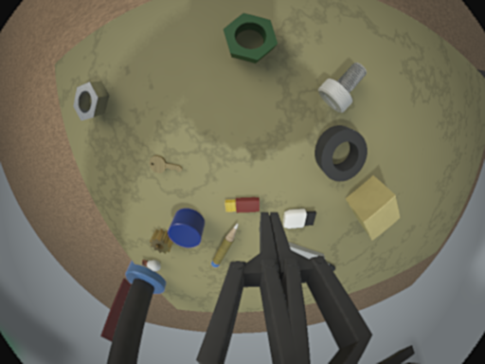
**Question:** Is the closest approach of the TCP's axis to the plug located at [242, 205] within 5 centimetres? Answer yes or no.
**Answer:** Yes.

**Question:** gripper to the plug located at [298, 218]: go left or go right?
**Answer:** right

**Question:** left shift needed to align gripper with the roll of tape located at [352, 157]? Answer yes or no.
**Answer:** No.

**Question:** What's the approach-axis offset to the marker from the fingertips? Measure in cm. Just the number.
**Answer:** 6.0

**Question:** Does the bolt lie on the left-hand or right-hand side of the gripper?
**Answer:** right

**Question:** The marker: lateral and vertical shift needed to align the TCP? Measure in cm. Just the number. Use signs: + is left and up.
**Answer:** 4.1, -10.3

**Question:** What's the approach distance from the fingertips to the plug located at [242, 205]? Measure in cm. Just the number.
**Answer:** 6.4

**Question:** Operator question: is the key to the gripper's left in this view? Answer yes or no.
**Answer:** Yes.

